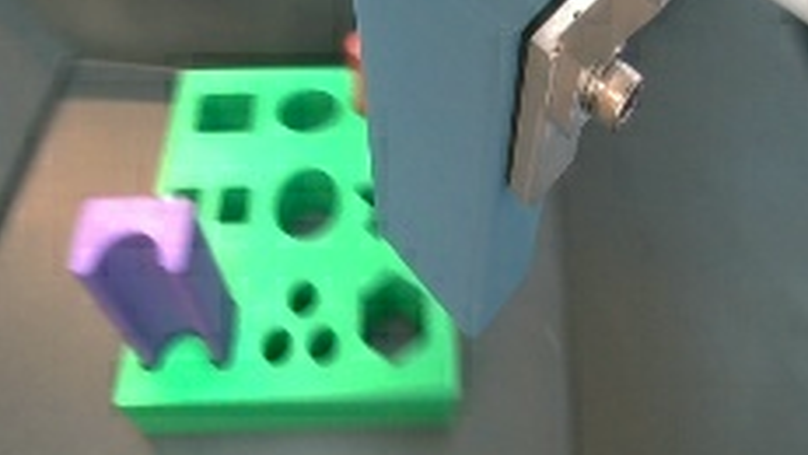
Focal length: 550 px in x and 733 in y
| width across the purple block | 81 mm |
